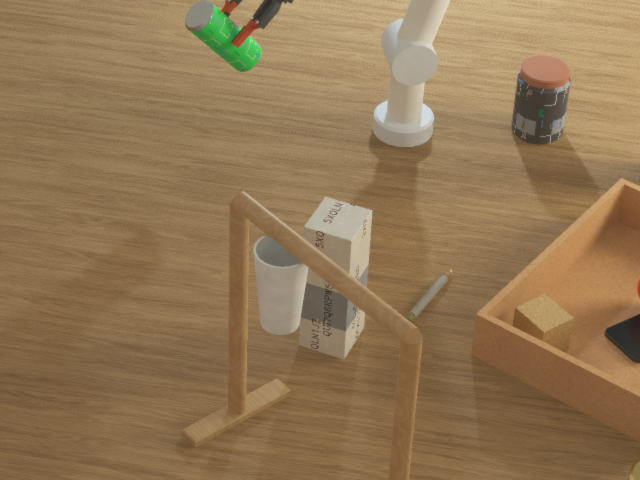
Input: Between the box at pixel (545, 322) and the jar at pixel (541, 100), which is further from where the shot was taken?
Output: the jar
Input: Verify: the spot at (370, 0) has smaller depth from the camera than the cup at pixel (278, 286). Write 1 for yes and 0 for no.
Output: 0
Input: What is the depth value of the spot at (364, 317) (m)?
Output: 2.49 m
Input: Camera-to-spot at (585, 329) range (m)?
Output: 2.51 m
